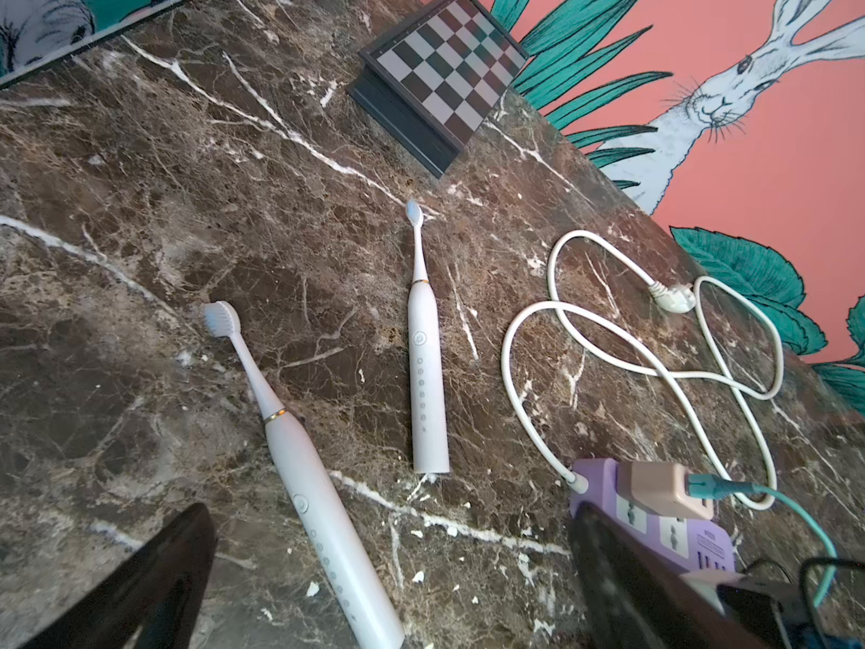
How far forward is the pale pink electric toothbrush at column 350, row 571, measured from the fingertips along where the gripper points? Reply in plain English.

Measured along the approach axis, the fingertips are short of the pale pink electric toothbrush at column 350, row 571 by 2.2 inches.

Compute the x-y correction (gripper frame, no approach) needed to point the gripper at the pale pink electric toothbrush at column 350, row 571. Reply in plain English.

Aligning the claw with the pale pink electric toothbrush at column 350, row 571 in the gripper frame takes 0.8 inches to the left and 4.7 inches down.

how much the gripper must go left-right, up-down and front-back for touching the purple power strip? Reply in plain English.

To bring the fingertips to the purple power strip, the gripper must move 10.0 inches to the right, 8.3 inches down and 5.0 inches forward.

